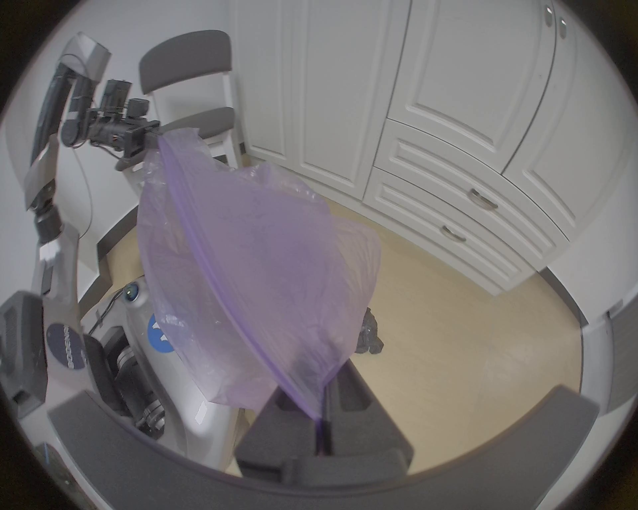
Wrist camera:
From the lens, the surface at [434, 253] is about 693 mm away.
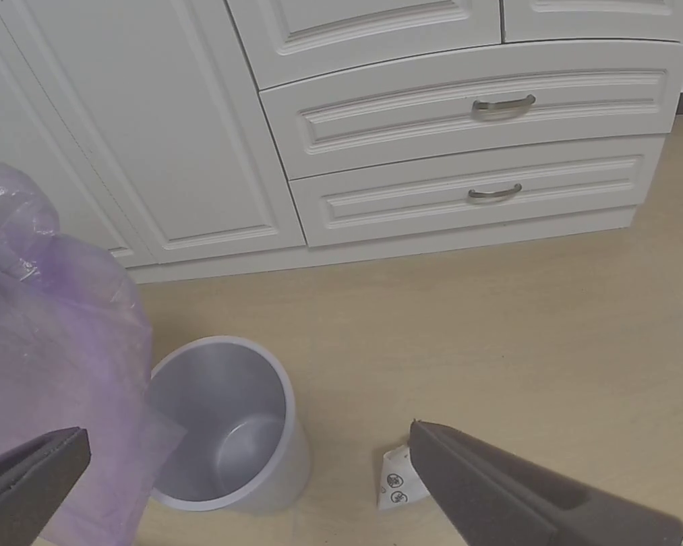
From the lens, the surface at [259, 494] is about 360 mm away.
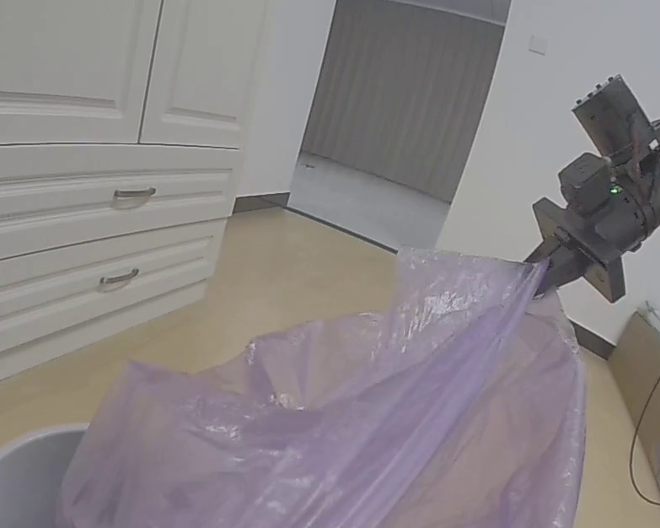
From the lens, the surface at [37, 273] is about 625 mm away.
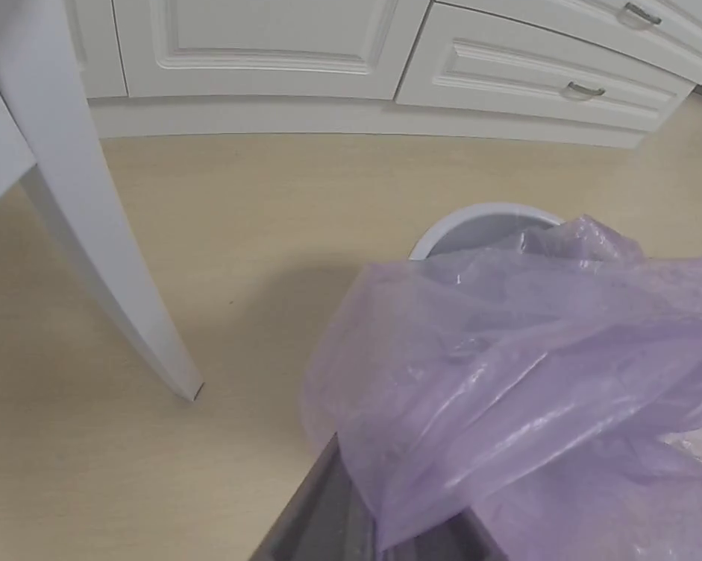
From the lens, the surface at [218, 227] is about 498 mm away.
